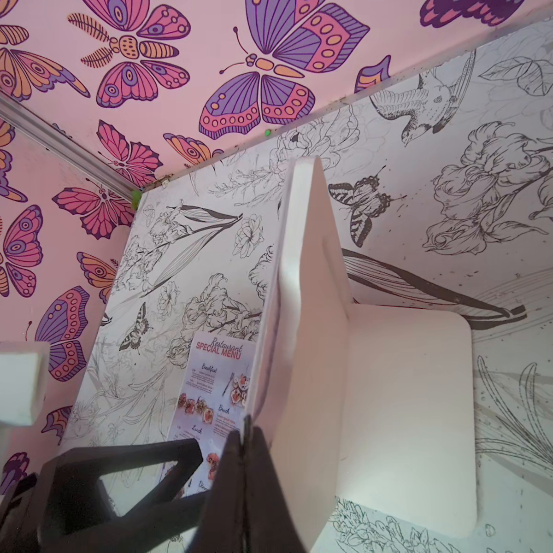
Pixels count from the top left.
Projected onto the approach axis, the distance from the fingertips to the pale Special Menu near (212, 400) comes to 21.6 centimeters.
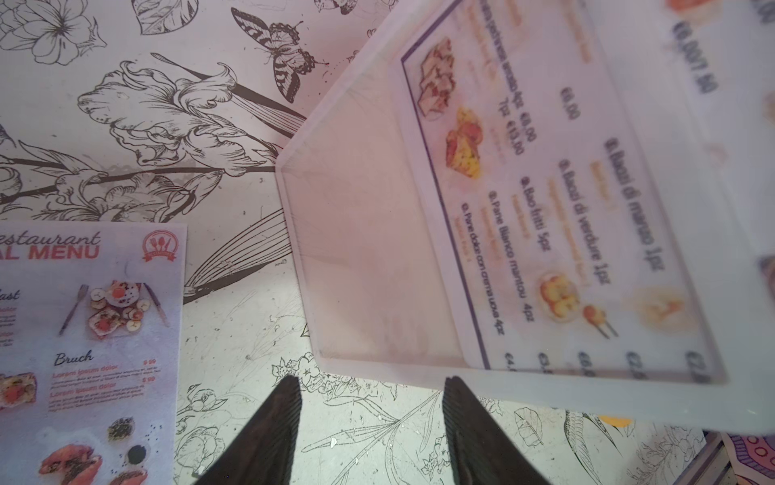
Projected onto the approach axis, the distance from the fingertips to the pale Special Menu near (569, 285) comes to 0.9 centimeters.
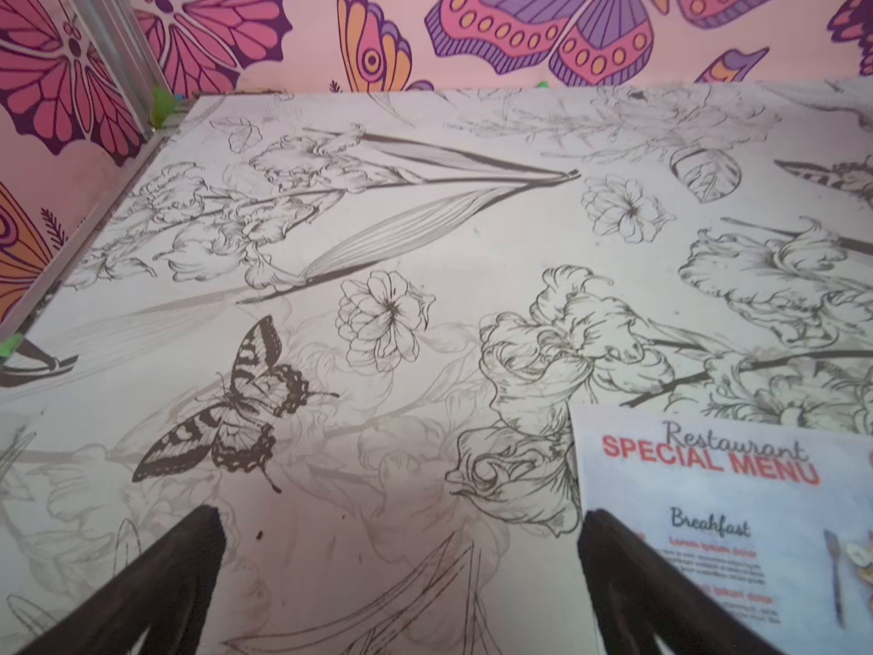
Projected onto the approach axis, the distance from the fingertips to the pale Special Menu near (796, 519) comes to 2.8 centimeters.
